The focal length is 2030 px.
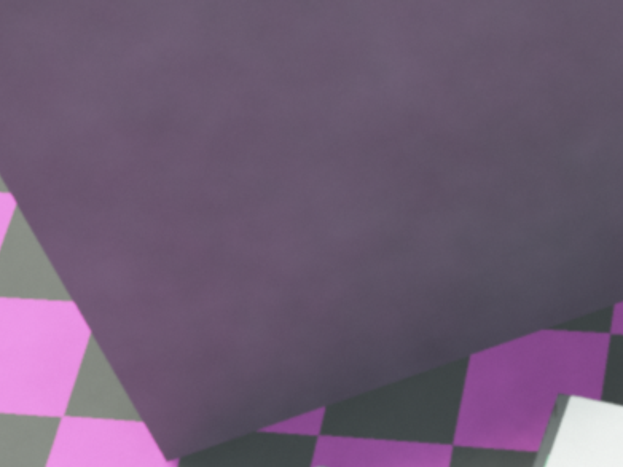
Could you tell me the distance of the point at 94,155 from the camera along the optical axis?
1.663ft

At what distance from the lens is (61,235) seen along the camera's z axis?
1.729ft

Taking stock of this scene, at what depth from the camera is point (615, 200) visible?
0.57 metres

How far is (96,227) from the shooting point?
528 millimetres

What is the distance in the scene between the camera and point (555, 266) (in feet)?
1.94

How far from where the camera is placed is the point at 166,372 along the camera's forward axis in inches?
22.99

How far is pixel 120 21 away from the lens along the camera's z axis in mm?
474

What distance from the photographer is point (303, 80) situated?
0.50 meters
